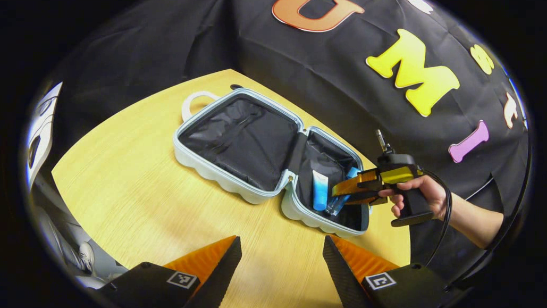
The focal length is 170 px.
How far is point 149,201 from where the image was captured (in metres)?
0.208

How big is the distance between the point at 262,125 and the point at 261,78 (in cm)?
34.2

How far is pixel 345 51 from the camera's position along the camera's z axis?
0.441 m

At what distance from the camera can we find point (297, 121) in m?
0.466

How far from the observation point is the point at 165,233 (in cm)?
19.1

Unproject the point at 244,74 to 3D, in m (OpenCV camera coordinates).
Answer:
(-0.127, -0.379, 0.625)

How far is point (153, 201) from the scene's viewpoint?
0.696ft

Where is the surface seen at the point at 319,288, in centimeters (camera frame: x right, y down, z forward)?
(8.9, 31.3, 23.2)

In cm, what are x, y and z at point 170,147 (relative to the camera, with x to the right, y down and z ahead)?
(-20.3, -2.0, 28.9)

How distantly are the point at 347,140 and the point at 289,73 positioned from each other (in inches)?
15.62

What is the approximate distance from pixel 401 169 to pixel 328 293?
33.0 centimetres

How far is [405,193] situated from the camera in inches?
9.28

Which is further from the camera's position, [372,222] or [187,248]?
[372,222]

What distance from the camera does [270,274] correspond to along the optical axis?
8.70 inches

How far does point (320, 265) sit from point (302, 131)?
37.0cm

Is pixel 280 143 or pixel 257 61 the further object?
pixel 257 61

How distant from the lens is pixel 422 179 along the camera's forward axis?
0.216 metres

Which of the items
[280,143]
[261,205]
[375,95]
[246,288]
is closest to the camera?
[246,288]

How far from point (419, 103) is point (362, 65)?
276mm

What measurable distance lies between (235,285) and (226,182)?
0.199 m

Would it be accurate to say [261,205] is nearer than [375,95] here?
Yes

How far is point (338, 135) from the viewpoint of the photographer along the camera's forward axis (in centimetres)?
67.3

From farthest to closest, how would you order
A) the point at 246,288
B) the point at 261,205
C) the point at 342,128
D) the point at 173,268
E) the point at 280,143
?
1. the point at 342,128
2. the point at 280,143
3. the point at 261,205
4. the point at 246,288
5. the point at 173,268
